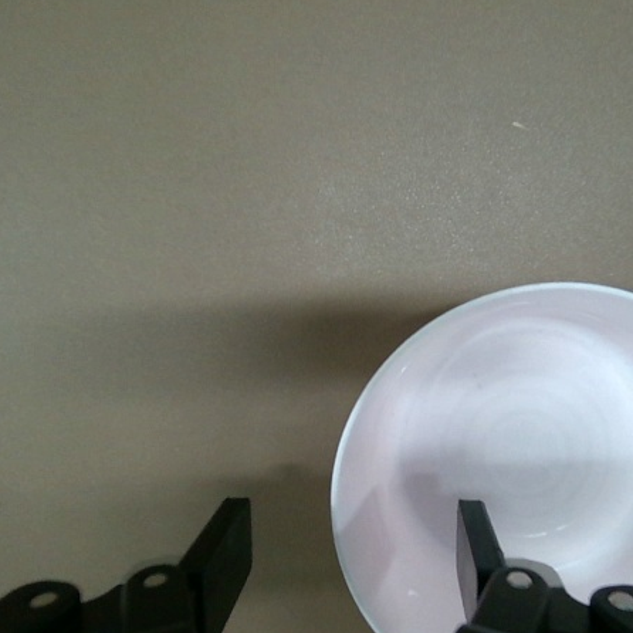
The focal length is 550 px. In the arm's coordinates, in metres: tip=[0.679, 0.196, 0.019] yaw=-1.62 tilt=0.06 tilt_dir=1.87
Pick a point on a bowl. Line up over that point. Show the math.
Bowl: at (568, 440)
Going straight down, the gripper lands at: (353, 524)
Offset right in the picture ~ 0.070 m
Offset up in the picture ~ 0.016 m
Picture right, in the arm's axes = (cos(yaw), sin(yaw)) = (cos(-1.62), sin(-1.62)) = (-0.049, -0.999)
Picture up, in the arm's axes = (-sin(yaw), cos(yaw)) = (0.999, -0.049)
Move = offset right * picture right + offset up * picture up = 0.070 * (-0.049, -0.999) + 0.016 * (0.999, -0.049) = (0.013, -0.071) m
Goal = tip + move = (0.679, 0.196) + (0.013, -0.071) = (0.692, 0.125) m
Distance to move = sqrt(0.013**2 + (-0.071)**2) = 0.072 m
Lined up before moving (within 0.02 m)? 0.072 >= 0.02, so no
